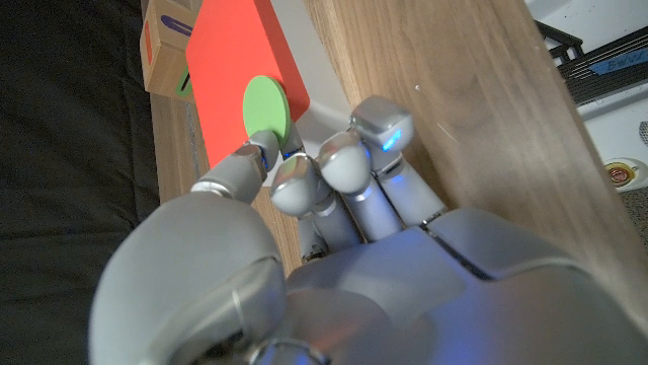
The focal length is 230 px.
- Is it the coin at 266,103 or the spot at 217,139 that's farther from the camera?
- the spot at 217,139
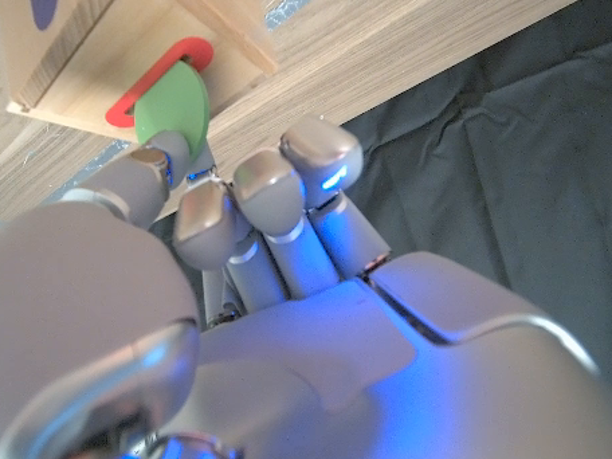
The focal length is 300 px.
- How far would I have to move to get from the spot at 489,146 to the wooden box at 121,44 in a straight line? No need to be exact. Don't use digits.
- forty-seven centimetres
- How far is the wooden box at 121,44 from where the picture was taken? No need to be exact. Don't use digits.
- ten centimetres
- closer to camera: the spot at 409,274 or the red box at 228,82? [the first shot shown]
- the spot at 409,274
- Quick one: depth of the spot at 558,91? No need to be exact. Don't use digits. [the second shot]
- forty-five centimetres
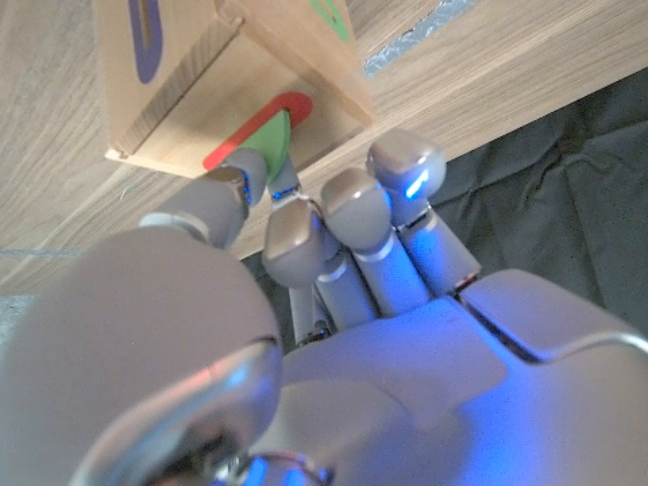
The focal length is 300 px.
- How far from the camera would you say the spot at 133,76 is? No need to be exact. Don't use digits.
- twelve centimetres
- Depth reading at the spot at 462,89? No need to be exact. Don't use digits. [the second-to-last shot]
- forty-seven centimetres
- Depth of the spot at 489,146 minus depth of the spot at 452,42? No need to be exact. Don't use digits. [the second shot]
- seven centimetres
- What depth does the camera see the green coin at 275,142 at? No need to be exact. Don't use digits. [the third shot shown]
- thirteen centimetres
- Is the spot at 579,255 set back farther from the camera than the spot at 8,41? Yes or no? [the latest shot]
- yes
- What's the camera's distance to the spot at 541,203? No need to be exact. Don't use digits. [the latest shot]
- forty-one centimetres
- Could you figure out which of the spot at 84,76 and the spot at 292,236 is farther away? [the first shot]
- the spot at 84,76
